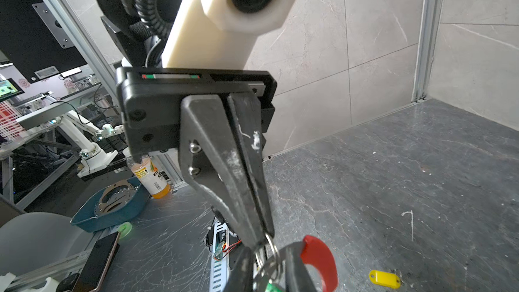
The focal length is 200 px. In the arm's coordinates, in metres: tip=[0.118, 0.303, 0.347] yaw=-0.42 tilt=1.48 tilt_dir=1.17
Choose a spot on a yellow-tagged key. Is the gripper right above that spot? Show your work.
Yellow-tagged key: at (384, 279)
Spot straight below the gripper: (267, 255)
Offset right in the picture ≈ 0.131 m
Offset up in the picture ≈ 0.121 m (measured in the arm's xy plane; from this camera angle, the point appears below the landing spot)
Picture right, in the arm's axes = (cos(yaw), sin(yaw)) = (cos(-0.42), sin(-0.42)) = (0.913, -0.408)
Picture up, in the arm's axes = (-sin(yaw), cos(yaw)) = (0.408, 0.913)
Move = offset right × picture right + offset up × picture up = 0.131 × (0.913, -0.408) + 0.121 × (0.408, 0.913) = (0.169, 0.057) m
Target = tip + move = (0.118, 0.303) + (0.169, 0.057) = (0.287, 0.360) m
Length of the move = √(0.169² + 0.057²) = 0.178 m
Lined up (within 0.02 m)? 0.178 ≥ 0.02, so no
